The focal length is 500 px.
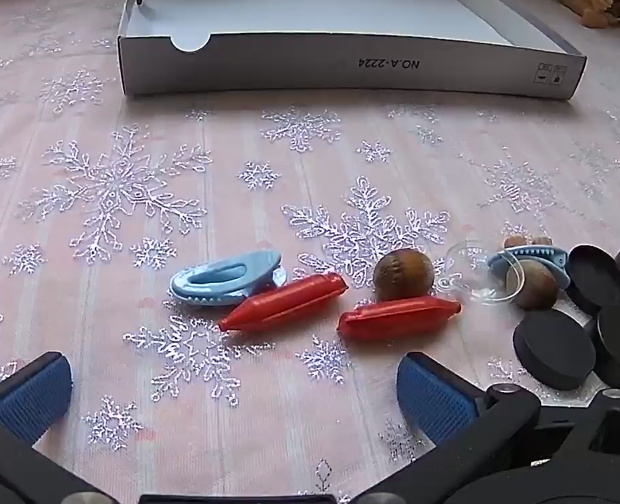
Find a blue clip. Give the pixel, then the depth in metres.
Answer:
(227, 277), 0.168 metres

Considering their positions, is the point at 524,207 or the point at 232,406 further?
the point at 524,207

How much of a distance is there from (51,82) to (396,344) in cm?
24.4

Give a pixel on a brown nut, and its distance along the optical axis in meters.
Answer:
[404, 275], 0.173 meters

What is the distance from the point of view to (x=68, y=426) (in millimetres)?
132

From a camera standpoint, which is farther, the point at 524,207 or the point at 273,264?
the point at 524,207

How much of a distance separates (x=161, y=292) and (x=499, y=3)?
0.375 metres

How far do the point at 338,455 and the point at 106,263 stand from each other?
10.8 cm

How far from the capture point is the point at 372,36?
0.833 feet

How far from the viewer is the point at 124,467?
12.6 cm

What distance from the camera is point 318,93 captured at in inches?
10.60

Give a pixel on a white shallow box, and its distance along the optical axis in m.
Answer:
(348, 73), 0.268 m

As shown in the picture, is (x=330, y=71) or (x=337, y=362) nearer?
(x=337, y=362)

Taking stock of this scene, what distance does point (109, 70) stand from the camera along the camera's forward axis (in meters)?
0.272

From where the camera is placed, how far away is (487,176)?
0.781ft

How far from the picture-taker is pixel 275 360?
0.518ft

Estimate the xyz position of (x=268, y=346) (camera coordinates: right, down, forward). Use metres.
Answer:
(-0.013, 0.031, 0.161)

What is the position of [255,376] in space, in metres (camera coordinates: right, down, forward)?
(-0.016, 0.039, 0.153)

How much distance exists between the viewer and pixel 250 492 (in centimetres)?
12.7

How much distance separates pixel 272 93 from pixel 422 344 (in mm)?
163
